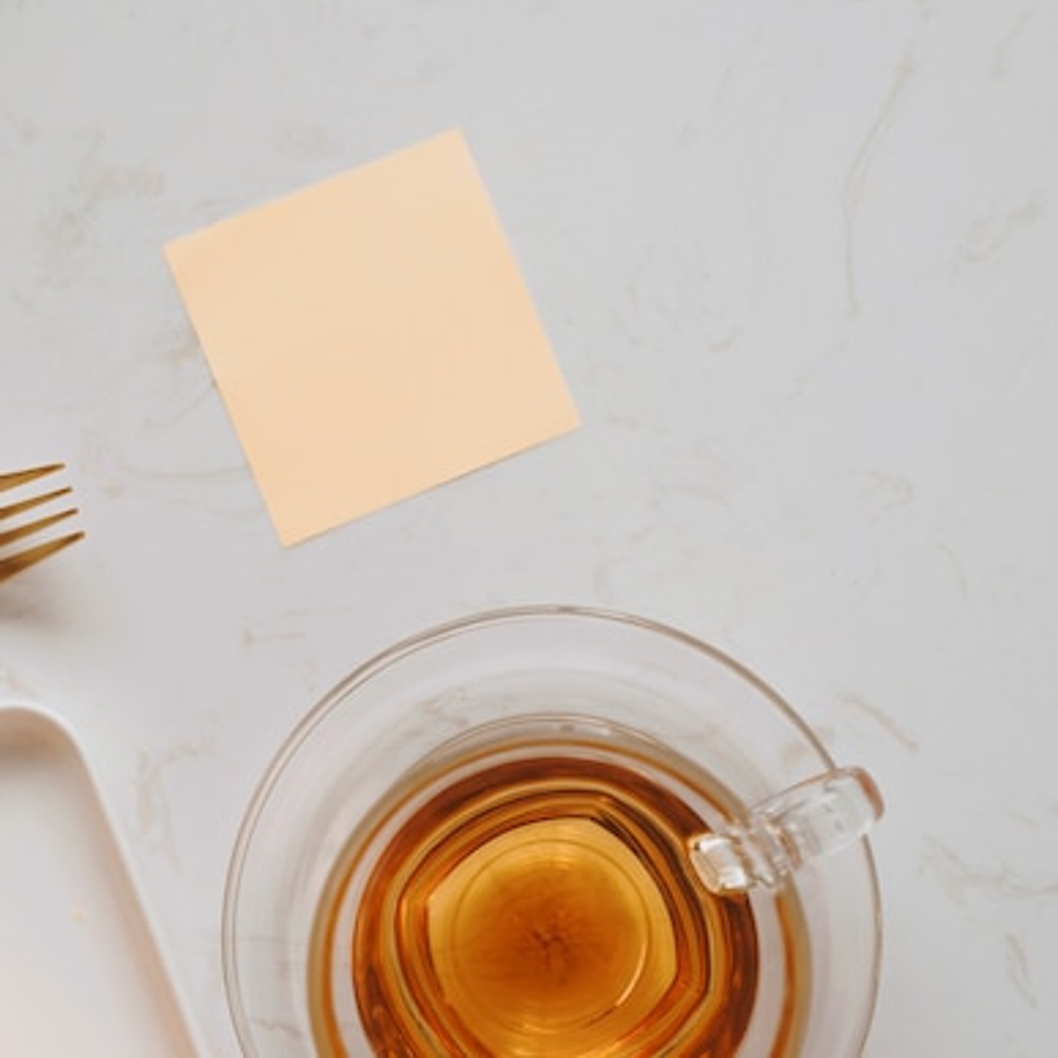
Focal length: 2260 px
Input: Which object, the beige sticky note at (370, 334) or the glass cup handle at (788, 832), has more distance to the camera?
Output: beige sticky note
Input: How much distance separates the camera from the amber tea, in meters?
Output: 0.505
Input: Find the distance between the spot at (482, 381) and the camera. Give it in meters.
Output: 0.527
